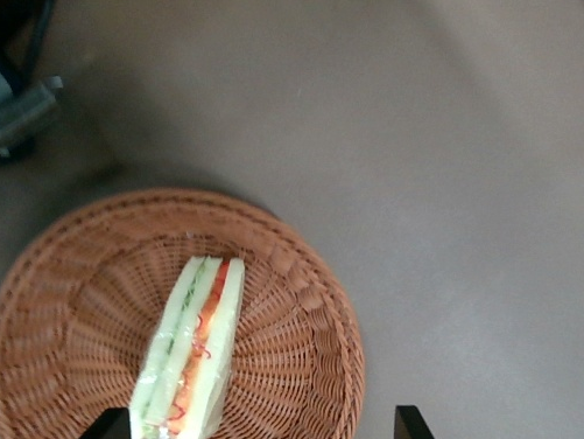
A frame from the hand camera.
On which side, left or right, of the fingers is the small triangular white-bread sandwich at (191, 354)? From what I can see, left.
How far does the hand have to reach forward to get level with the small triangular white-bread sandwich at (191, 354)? About 6 in.
